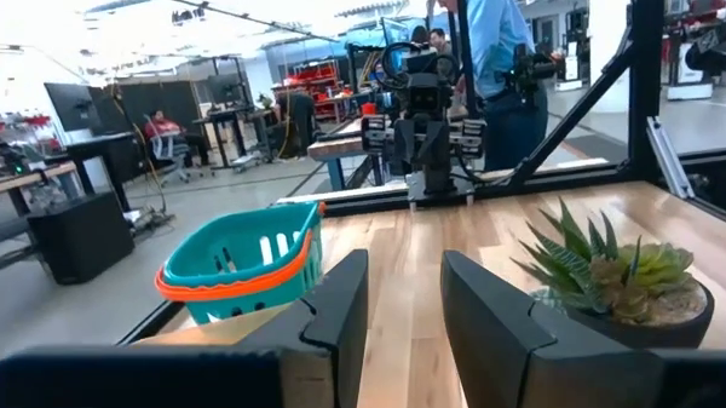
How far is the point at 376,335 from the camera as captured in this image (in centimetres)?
41.0

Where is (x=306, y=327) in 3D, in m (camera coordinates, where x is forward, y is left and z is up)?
(0.065, 0.009, -0.020)

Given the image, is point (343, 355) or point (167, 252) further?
point (167, 252)

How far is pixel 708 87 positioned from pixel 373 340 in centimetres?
520.3

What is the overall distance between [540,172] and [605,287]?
1.693 ft

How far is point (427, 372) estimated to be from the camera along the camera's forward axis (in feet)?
1.15

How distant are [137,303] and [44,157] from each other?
5.899ft

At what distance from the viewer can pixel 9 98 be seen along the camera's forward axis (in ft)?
13.40

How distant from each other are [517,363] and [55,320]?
10.824 ft

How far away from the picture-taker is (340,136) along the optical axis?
78.44 inches

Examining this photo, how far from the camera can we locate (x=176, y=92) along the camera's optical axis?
4946 millimetres

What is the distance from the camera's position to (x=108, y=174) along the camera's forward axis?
3793 mm

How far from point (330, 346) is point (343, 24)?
523.3 cm

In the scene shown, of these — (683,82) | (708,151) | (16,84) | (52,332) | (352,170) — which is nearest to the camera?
(708,151)

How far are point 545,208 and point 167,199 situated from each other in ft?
16.21

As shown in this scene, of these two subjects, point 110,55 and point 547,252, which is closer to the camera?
point 547,252

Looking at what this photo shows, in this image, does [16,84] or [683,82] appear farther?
[16,84]

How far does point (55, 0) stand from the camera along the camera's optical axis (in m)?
4.36

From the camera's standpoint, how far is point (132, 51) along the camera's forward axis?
4.80m

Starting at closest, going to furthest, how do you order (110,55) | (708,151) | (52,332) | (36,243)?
(708,151) → (52,332) → (36,243) → (110,55)

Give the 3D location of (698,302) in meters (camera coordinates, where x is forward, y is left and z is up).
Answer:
(0.279, -0.248, -0.072)

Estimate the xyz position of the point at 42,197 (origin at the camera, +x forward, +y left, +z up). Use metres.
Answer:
(3.288, 2.642, 0.050)

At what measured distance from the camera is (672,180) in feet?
1.96
